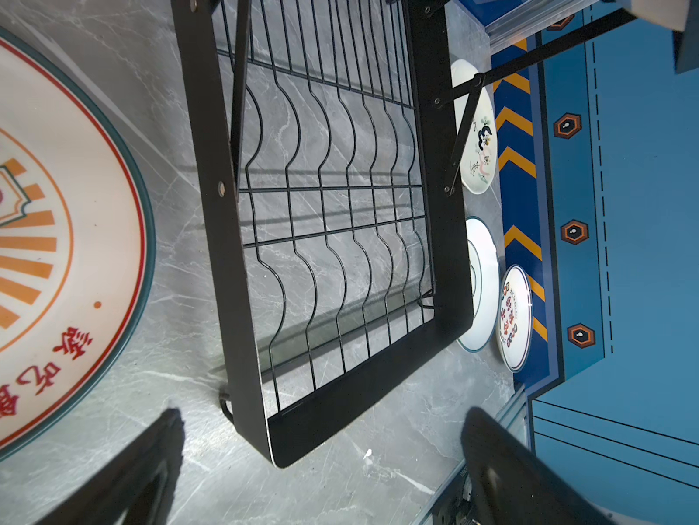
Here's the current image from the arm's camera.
Depth of the sunburst plate located at (7, 228) from the viewer? -> The distance from the camera to the sunburst plate located at (7, 228) is 5.3 in.
does the spot at pixel (32, 133) sit closer to the lens than the spot at pixel (593, 141) does
True or false? -> True.
Taking depth into account, what's the distance between the spot at pixel (663, 458) and the sunburst plate located at (7, 228)? -> The real-world distance between the spot at pixel (663, 458) and the sunburst plate located at (7, 228) is approximately 36.3 in.
The spot at pixel (662, 475) and the spot at pixel (116, 183): distance? -> A string stretched from the spot at pixel (662, 475) to the spot at pixel (116, 183) would measure 35.7 in.
I want to know how far the spot at pixel (663, 89) is from the spot at pixel (32, 133). -> As the crow flies, the spot at pixel (663, 89) to the spot at pixel (32, 133) is 31.9 in.
distance from camera to the spot at pixel (663, 89)? -> The photo places the spot at pixel (663, 89) at a depth of 20.8 in.
